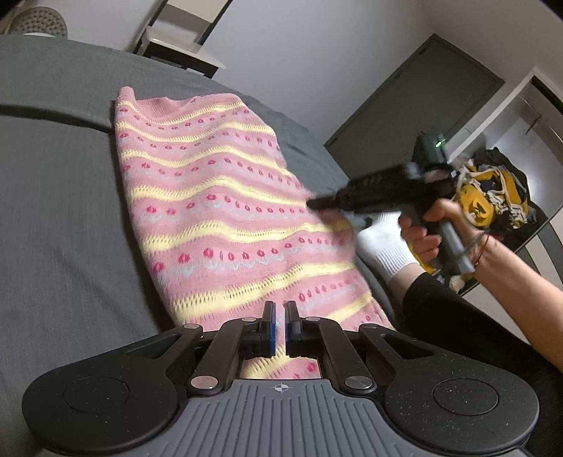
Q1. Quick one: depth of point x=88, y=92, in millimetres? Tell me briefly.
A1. 202 mm, roughly.

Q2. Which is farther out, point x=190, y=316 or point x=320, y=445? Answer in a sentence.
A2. Point x=190, y=316 sits farther back.

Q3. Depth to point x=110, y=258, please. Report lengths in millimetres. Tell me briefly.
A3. Close to 143 mm.

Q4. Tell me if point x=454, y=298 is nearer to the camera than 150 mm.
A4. no

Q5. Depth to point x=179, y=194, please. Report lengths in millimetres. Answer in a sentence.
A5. It's roughly 202 mm from the lens.

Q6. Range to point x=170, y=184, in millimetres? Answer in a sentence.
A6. It's about 203 mm away.

